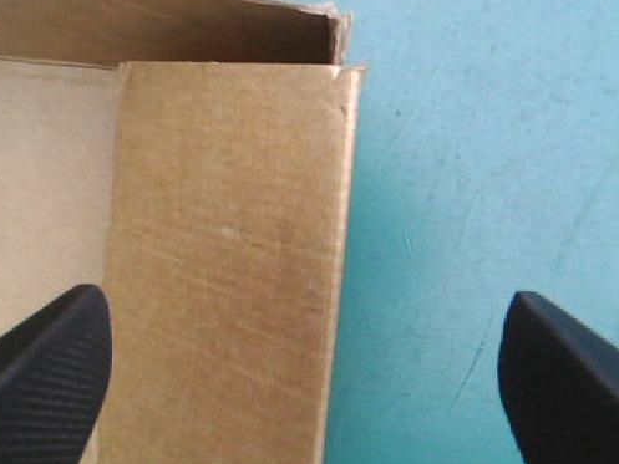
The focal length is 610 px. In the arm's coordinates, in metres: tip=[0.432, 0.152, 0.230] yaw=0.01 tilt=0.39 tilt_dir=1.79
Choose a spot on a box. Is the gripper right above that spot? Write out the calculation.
Box: pixel (97, 125)
Where the gripper would land: (328, 249)
Gap right in the picture ≈ -0.101 m
Gap up in the picture ≈ 0.052 m
Picture right, in the arm's axes = (cos(yaw), sin(yaw)) = (cos(0.01), sin(0.01)) = (1.000, 0.010)
Picture up, in the arm's axes = (-sin(yaw), cos(yaw)) = (-0.010, 1.000)
Move = gap right × picture right + gap up × picture up = -0.101 × (1.000, 0.010) + 0.052 × (-0.010, 1.000) = (-0.102, 0.051) m
Target = tip + move = (0.432, 0.152) + (-0.102, 0.051) = (0.330, 0.203) m
Distance to move = √((-0.102)² + 0.051²) = 0.114 m
Lined up (within 0.02 m)? 0.114 ≥ 0.02, so no
